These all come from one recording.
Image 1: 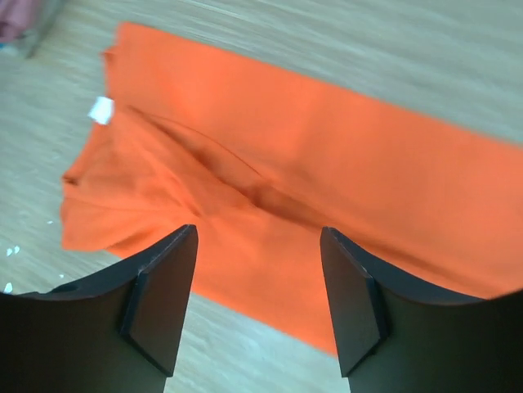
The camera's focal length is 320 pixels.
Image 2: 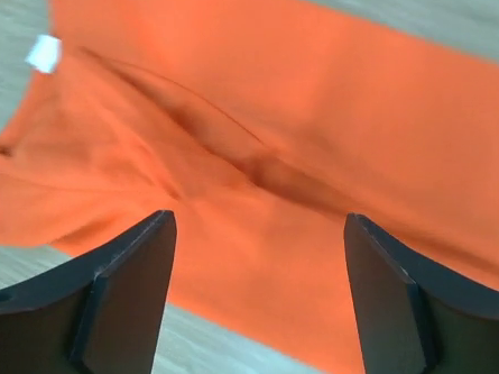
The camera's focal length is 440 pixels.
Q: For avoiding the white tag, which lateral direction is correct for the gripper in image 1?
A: Right
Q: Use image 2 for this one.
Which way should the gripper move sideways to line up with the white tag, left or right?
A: Left
